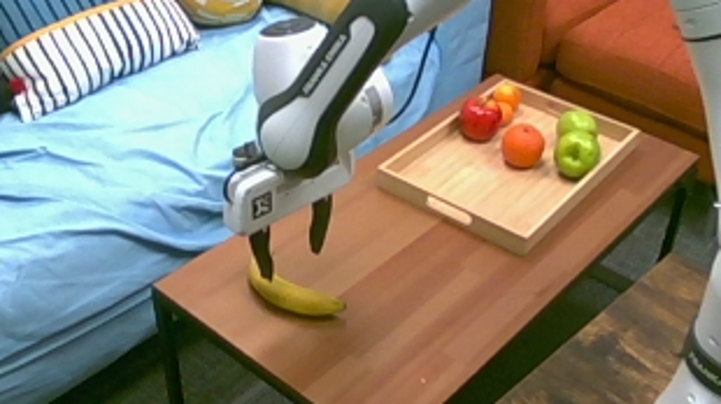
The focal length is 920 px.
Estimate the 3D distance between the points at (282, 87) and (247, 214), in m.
0.170
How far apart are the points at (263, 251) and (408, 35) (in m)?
0.408
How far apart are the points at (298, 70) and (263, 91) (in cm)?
5.2
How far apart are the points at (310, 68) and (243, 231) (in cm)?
27.7
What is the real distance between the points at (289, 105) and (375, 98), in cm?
11.9
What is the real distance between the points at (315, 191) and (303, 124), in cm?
24.9
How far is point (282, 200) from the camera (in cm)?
118.0
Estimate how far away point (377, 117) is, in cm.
106.5
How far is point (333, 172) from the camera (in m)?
1.231
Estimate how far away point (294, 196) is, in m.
1.192
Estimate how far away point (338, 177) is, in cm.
124.2
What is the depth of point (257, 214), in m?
1.156
